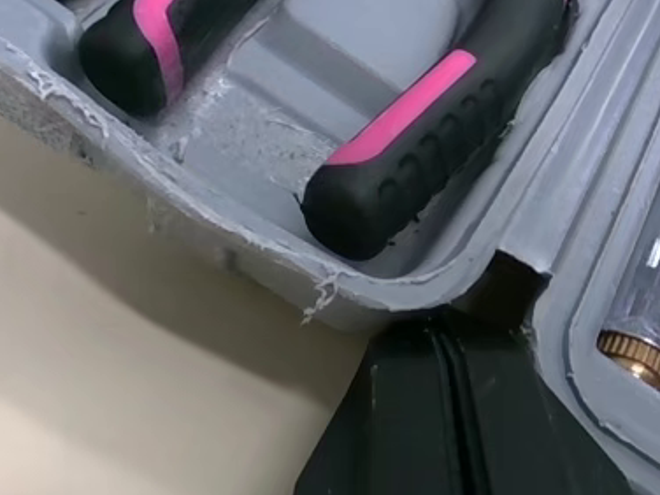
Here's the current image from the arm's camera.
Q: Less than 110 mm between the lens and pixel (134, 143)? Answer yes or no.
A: yes
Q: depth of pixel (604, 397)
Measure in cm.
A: The camera is 7.9 cm from pixel (604, 397).
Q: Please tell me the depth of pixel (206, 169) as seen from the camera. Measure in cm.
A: 10.3 cm.
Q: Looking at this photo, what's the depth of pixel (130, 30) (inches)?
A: The depth is 3.7 in.
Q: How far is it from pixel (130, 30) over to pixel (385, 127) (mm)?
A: 35 mm or so.
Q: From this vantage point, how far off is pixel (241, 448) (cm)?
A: Estimated at 9.5 cm.
